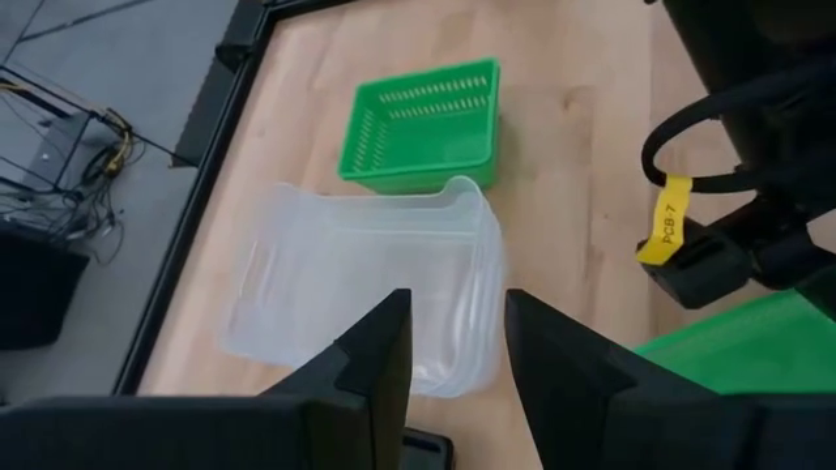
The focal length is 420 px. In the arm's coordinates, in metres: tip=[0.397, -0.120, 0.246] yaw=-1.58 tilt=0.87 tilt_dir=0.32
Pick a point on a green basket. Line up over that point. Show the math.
Green basket: pixel (422, 124)
Spot straight below the gripper: (555, 400)
Error right in the image ≈ -0.103 m
Error up in the image ≈ 0.289 m
Image right, in the arm's axes = (cos(yaw), sin(yaw)) = (cos(-1.58), sin(-1.58)) = (-0.009, -1.000)
Image up, in the arm's axes = (-sin(yaw), cos(yaw)) = (1.000, -0.009)
Move = error right * image right + error up * image up = -0.103 * (-0.009, -1.000) + 0.289 * (1.000, -0.009) = (0.290, 0.100) m
Goal = tip + move = (0.397, -0.120) + (0.290, 0.100) = (0.687, -0.020) m
Distance to move = sqrt(0.290^2 + 0.100^2) = 0.307 m
Already lined up (within 0.02 m)? 0.307 >= 0.02, so no
